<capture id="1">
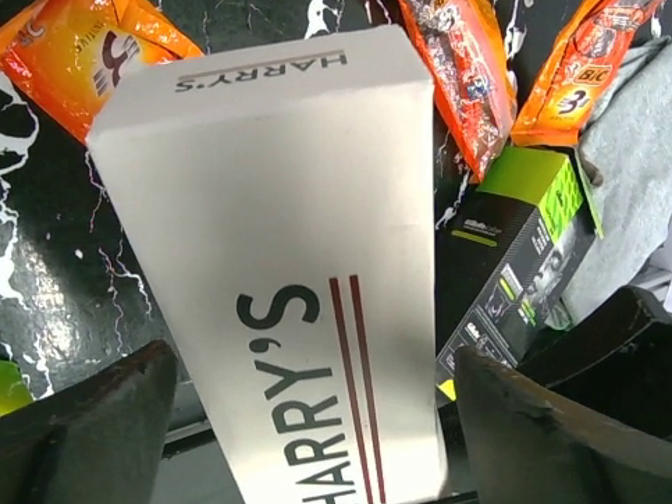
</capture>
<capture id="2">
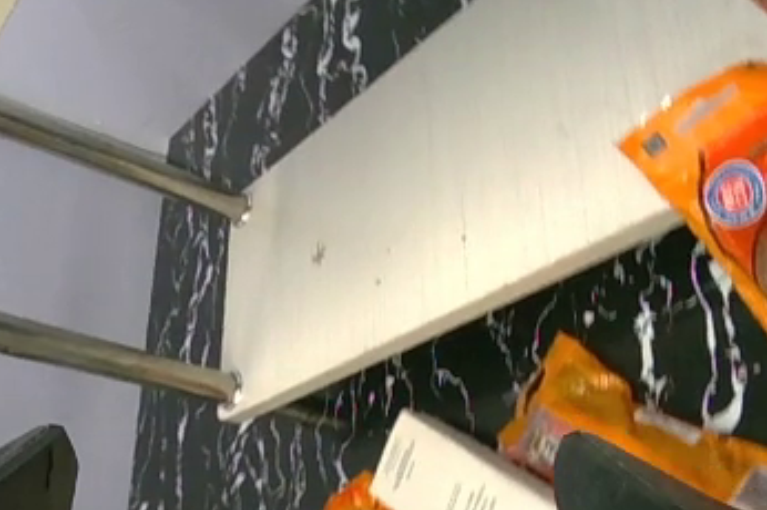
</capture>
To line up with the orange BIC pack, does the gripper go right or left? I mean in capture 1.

left

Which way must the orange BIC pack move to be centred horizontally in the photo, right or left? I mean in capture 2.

left

